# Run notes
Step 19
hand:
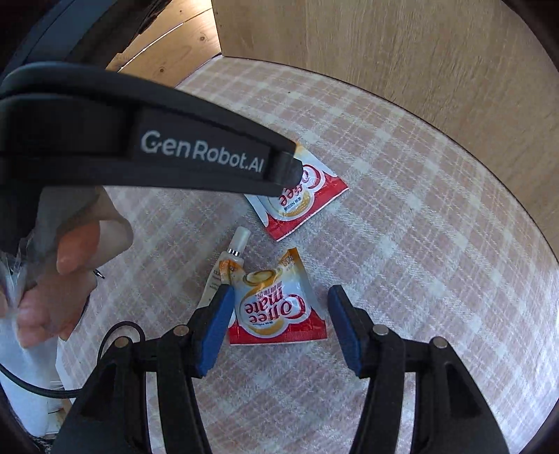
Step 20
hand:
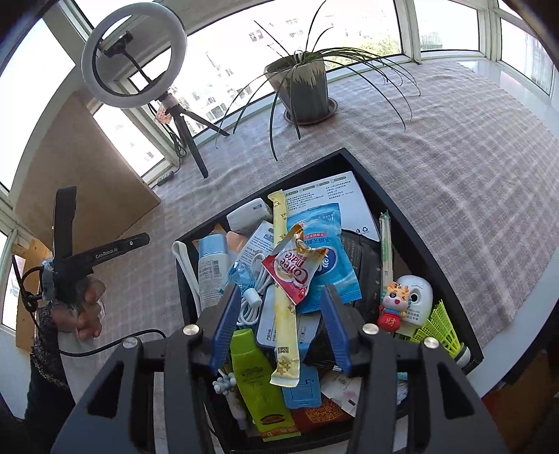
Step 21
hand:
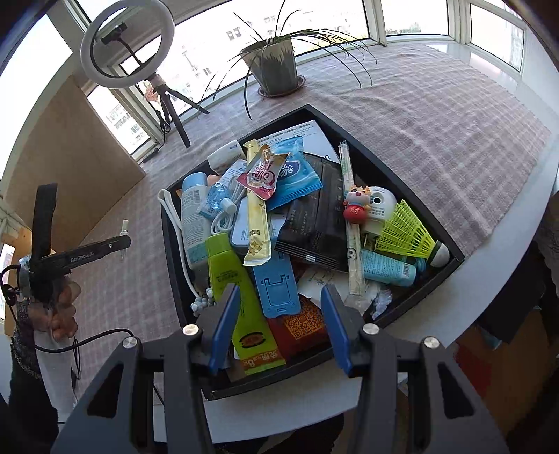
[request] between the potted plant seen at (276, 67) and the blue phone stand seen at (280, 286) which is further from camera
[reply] The potted plant.
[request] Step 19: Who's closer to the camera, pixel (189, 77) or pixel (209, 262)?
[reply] Pixel (209, 262).
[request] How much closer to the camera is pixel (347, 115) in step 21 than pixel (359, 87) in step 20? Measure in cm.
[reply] 9.2 cm.
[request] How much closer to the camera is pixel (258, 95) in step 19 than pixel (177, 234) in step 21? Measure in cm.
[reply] 9.1 cm.
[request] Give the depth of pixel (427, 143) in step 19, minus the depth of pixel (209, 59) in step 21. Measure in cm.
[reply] -32.1 cm.
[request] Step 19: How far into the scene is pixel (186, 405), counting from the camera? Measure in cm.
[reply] About 3.9 cm.
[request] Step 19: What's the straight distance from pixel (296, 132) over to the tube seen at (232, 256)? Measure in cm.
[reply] About 11.0 cm.
